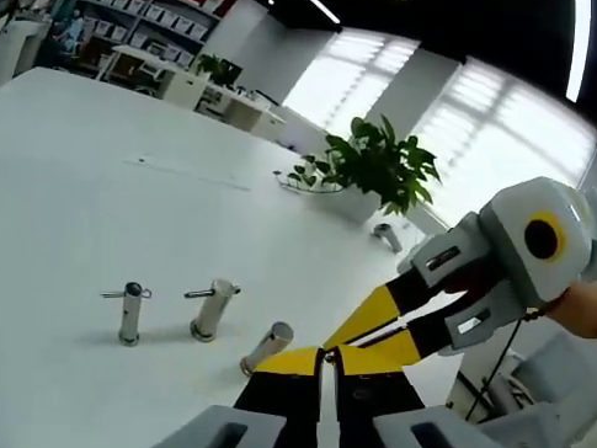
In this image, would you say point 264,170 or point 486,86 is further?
point 486,86

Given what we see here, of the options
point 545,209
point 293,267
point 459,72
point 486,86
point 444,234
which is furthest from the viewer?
point 459,72

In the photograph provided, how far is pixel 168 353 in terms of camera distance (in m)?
0.18

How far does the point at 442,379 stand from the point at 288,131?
3.95 meters

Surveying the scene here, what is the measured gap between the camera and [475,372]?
1671mm

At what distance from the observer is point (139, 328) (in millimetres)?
185

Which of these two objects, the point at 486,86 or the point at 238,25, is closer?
the point at 486,86

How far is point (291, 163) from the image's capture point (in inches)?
43.17

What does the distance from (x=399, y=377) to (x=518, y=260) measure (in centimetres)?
10.6

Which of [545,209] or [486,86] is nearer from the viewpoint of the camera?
[545,209]

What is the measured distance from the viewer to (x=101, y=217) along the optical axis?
253mm

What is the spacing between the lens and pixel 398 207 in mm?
942

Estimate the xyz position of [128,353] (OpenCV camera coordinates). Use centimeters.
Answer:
(-14.1, 10.2, 15.9)

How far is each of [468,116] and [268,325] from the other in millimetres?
2847

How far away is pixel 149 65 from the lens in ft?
10.63

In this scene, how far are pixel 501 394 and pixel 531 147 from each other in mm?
2149

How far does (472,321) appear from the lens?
125mm

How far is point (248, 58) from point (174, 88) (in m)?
2.96

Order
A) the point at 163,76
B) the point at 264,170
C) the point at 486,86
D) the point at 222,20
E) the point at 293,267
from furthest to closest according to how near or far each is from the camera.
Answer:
the point at 222,20 → the point at 163,76 → the point at 486,86 → the point at 264,170 → the point at 293,267

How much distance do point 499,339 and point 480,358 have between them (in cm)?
25.0

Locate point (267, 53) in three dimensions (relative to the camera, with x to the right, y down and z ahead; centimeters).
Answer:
(-74.8, -367.1, 475.0)

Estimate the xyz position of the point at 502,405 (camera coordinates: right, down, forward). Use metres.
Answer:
(1.197, 1.099, 0.905)

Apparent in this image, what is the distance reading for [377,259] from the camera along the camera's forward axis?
0.70 meters
